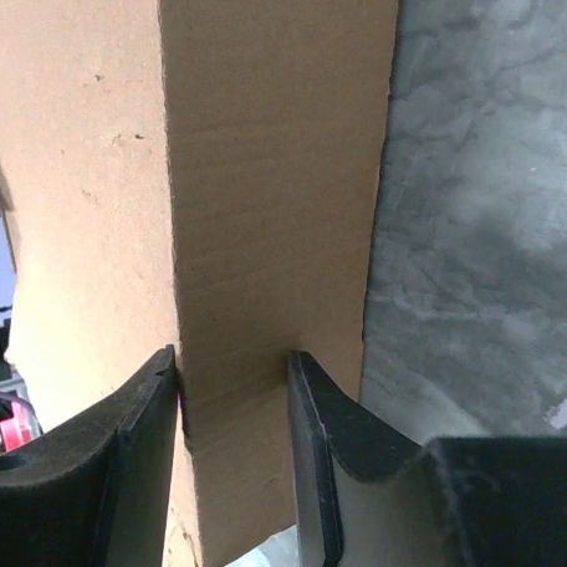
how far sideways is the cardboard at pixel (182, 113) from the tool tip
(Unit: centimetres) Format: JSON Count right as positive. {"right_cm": -1.0}
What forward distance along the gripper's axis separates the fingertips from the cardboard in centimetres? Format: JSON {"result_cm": 1.7}
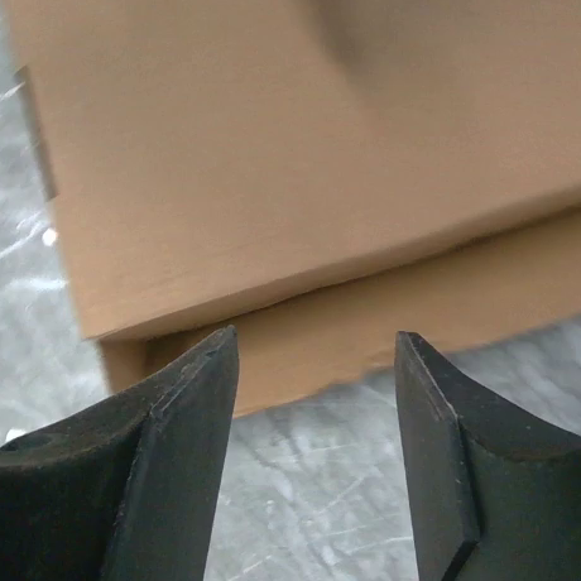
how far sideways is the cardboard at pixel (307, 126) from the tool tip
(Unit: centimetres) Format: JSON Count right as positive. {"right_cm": -0.7}
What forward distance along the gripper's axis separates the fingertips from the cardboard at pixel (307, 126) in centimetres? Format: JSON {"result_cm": 10.6}
